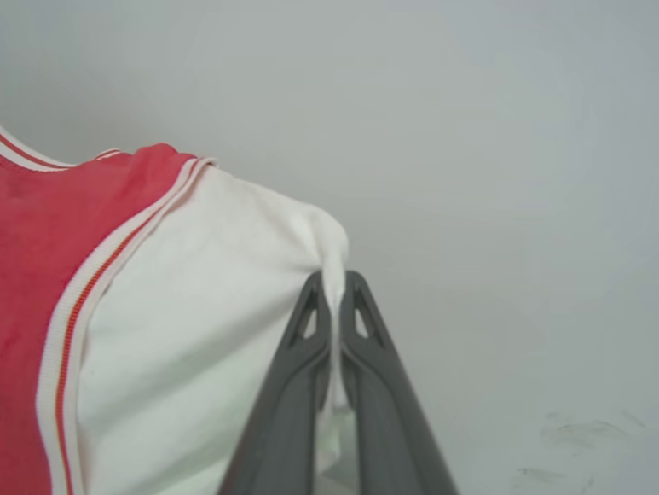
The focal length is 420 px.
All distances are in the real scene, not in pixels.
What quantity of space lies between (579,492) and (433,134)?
481 mm

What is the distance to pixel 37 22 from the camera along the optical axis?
0.393 metres

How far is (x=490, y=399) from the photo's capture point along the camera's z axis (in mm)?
462

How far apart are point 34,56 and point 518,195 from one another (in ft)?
1.588

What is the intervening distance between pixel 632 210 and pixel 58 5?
1.767 ft

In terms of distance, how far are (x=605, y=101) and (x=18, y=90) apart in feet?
1.816

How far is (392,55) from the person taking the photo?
0.331 meters

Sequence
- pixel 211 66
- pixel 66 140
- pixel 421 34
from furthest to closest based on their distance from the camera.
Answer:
pixel 66 140, pixel 211 66, pixel 421 34

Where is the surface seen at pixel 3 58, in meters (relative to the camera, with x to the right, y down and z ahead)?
(-0.337, -0.196, 0.421)

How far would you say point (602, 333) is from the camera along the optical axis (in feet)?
1.282

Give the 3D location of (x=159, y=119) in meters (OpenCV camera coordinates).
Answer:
(-0.166, -0.126, 0.408)

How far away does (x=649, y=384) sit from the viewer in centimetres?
40.3

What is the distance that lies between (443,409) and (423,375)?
0.183 feet

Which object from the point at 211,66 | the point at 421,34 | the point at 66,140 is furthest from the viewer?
the point at 66,140

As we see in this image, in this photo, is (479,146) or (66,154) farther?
(66,154)

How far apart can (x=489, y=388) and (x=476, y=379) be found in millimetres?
19

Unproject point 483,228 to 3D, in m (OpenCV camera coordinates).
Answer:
(0.139, -0.017, 0.375)

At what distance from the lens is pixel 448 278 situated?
40.6 cm

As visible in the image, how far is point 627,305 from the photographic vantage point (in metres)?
0.372

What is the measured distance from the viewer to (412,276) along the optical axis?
415 mm

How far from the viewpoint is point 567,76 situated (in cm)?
30.6

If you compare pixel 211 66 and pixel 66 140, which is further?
pixel 66 140

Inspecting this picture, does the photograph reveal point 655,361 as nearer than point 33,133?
Yes
